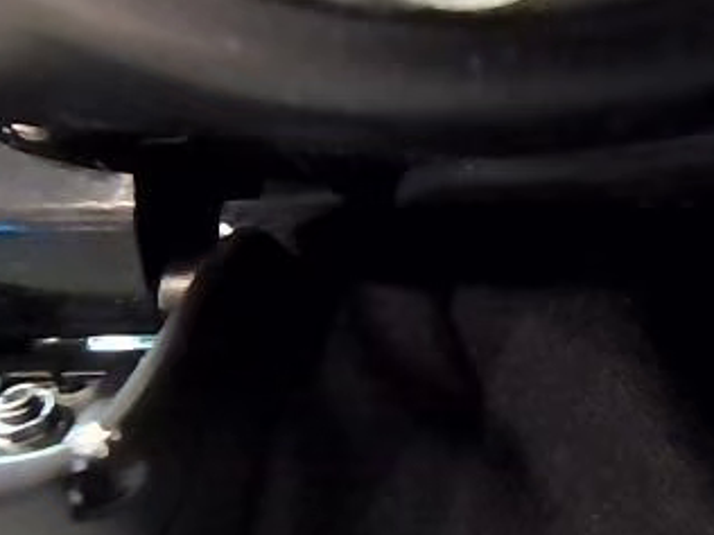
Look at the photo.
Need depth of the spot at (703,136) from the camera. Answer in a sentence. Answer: From the lens, the spot at (703,136) is about 0.065 metres away.
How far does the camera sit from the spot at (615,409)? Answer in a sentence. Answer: Along the camera's viewing axis, the spot at (615,409) is 0.070 metres out.
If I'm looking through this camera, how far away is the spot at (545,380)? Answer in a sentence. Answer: Relative to the camera, the spot at (545,380) sits at a depth of 0.074 metres.
